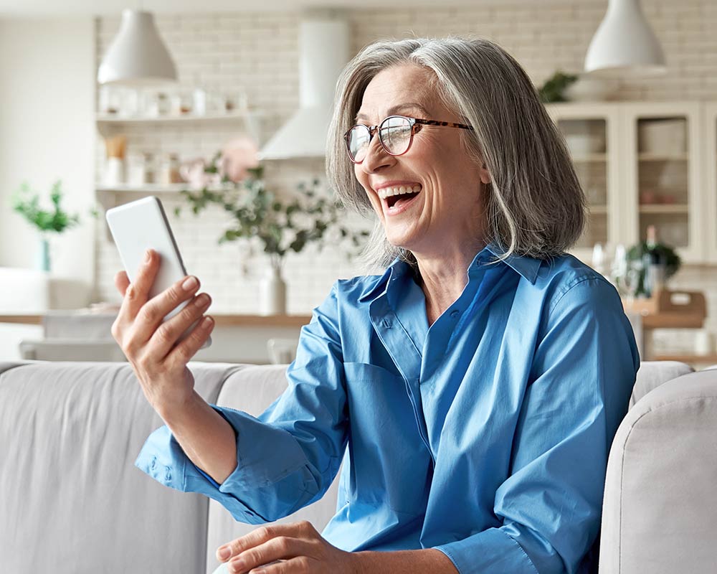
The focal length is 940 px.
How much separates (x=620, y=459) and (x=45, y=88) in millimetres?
6742

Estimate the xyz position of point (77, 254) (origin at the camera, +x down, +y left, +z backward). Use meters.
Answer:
(-0.24, 2.09, -7.00)

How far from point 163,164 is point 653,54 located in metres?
3.65

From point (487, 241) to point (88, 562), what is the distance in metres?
0.94

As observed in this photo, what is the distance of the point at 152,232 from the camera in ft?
3.51

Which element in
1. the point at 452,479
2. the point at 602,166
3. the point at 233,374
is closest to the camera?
the point at 452,479

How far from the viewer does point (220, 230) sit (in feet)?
22.9

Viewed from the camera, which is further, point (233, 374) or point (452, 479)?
point (233, 374)

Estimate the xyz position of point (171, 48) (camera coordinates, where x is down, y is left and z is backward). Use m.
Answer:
(-1.77, 1.39, -7.01)

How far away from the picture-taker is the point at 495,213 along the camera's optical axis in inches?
56.5

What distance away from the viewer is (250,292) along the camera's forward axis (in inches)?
274

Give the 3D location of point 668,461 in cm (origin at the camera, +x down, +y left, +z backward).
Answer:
(19, -34, -102)

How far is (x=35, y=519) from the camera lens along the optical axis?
5.80ft

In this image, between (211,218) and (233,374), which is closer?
(233,374)

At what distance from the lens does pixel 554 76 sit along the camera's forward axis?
256 inches

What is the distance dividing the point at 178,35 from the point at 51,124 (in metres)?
1.16

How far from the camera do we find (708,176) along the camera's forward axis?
6406mm

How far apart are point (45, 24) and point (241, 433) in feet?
21.5

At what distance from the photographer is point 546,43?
22.2ft

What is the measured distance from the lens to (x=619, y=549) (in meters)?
1.04

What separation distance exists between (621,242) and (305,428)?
214 inches

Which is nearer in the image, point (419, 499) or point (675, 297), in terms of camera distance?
point (419, 499)

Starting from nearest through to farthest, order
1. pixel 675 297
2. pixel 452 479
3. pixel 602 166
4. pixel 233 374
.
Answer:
pixel 452 479 < pixel 233 374 < pixel 675 297 < pixel 602 166
